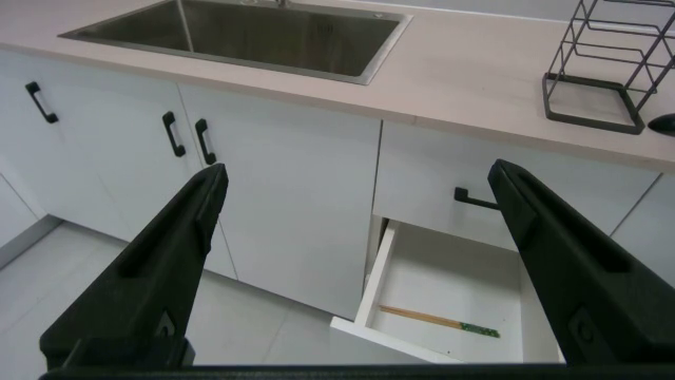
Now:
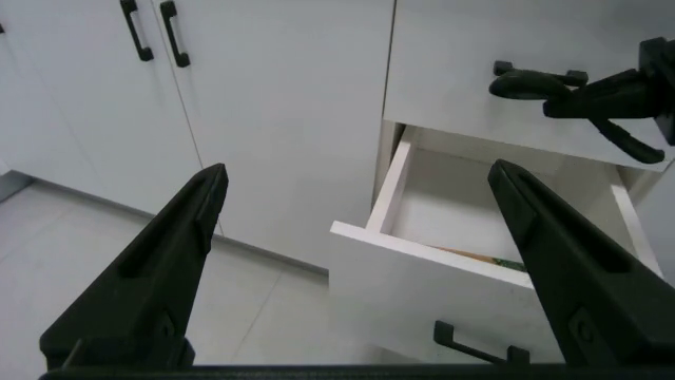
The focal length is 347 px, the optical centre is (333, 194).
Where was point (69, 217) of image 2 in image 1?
[99, 257]
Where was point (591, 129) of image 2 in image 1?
hidden
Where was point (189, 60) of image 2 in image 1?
[215, 158]
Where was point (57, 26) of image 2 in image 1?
[105, 123]
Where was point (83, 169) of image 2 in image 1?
[115, 220]
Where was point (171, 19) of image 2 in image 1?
[203, 132]
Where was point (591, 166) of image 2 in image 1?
hidden
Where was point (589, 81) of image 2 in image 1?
hidden
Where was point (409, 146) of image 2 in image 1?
[393, 233]
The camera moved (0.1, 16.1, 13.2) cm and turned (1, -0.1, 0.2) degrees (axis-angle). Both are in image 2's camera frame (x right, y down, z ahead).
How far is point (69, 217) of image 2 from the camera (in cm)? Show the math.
Match in image 1: (99, 257)
Lens distortion: small
Without the rotation = (99, 257) rotated by (-1, 0.1, -0.2) degrees = (99, 264)
Parallax in y = 264 - 217 = 47 px
Pixels from centre = 264 - 194 = 70 px
Depth = (focal length * move down - pixels from centre * move ahead) / parallax = (347 * 16.1 - 70 * 13.2) / 47 = (5586.7 - 924) / 47 = 4662.7 / 47 = 99.2 cm
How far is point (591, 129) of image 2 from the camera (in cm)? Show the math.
Match in image 1: hidden, so can't triangulate
Depth by eye ≈ 43.6 cm
